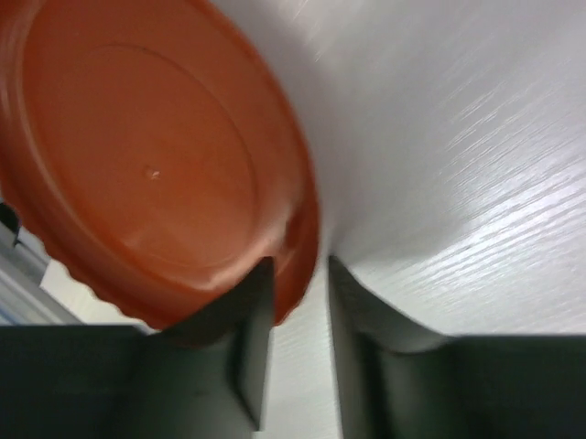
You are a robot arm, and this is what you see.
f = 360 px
Query: Determine whether the point at [13, 251] is located at a distance greater than 50 centimeters from the camera. True or false?
Result: False
Query: Please tell me the depth of the point at [447, 369] as seen from the camera.
Result: The depth is 3.3 centimeters.
Query: Do you think the point at [83, 146] or the point at [241, 82] is closer to the camera?
Result: Closer: the point at [241, 82]
Query: Range to the point at [307, 360]?
Result: 19.8 centimeters.
Query: Estimate how far from the lens the point at [192, 278] is.
Result: 17.1 centimeters or so.
Query: Estimate the real-world distance between the point at [307, 360] and the point at [83, 146].
Result: Best guess: 15.2 centimeters.
Query: Check whether the distance from the camera to the point at [16, 174] exceeds 30 centimeters. True or false?
Result: False
